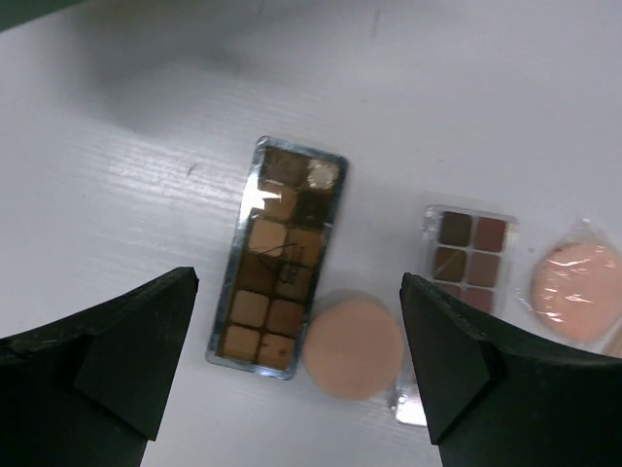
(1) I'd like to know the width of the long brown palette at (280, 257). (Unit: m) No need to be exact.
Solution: It measures about 0.05 m.
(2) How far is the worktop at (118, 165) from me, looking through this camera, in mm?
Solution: The camera is 213 mm from the worktop at (118, 165).
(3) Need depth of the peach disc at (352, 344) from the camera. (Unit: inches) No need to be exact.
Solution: Looks like 9 in.
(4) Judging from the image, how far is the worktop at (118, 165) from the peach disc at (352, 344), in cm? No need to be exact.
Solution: About 17 cm, straight-line.
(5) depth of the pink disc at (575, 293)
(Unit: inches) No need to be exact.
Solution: 9 in from the camera.
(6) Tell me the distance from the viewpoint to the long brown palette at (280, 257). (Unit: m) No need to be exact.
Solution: It's 0.21 m away.
